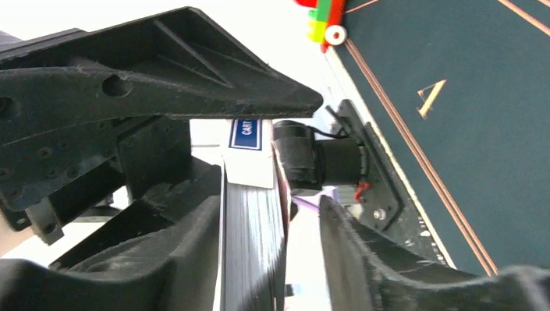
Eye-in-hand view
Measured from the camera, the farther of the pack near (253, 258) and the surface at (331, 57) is the surface at (331, 57).
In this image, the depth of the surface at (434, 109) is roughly 332mm.
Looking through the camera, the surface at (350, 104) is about 497mm away.
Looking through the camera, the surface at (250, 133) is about 136mm away.
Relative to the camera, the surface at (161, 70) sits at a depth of 143mm.
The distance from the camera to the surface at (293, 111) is 139mm.
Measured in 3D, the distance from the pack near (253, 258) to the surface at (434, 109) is 283mm.
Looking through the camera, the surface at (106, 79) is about 117mm away.
